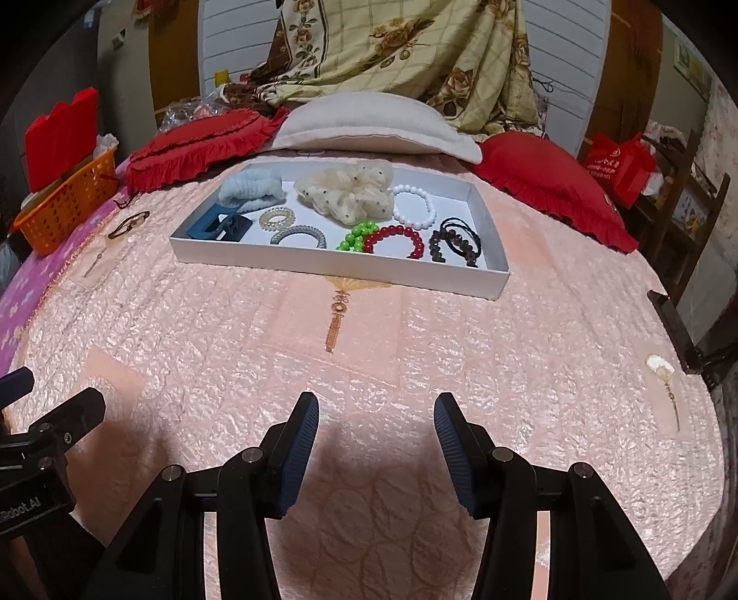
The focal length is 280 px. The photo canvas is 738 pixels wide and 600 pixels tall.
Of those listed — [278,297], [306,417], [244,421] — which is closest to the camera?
[306,417]

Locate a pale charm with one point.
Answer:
[129, 225]

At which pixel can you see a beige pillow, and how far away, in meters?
[369, 123], 0.405 meters

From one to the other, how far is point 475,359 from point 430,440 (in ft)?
0.25

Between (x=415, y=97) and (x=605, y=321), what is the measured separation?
932mm

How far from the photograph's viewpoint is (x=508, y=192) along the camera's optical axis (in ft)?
1.38

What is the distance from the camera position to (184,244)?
238 mm

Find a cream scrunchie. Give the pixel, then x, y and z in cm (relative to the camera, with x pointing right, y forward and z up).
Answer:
(350, 191), at (-2.4, 29.9, 15.6)

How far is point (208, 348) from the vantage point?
0.639 feet

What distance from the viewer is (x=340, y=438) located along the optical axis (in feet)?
0.54

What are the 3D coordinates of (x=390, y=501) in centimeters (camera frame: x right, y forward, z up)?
(1.1, 14.2, -10.0)

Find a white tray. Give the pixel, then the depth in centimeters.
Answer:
(341, 270), 24.7 centimeters

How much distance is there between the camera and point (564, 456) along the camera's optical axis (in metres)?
0.16

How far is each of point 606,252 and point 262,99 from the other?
41.79 inches

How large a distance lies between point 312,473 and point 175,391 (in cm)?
11.8

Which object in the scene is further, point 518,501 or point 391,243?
point 391,243

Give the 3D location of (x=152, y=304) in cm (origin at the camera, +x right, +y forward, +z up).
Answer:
(-21.4, 21.7, 2.3)

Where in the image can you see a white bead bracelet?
(413, 207)

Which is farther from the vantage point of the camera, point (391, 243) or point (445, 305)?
point (391, 243)

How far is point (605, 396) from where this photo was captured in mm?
189

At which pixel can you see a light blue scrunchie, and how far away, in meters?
(251, 188), 0.300 meters

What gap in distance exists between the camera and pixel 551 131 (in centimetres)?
83.3

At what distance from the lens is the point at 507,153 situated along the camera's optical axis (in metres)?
0.43
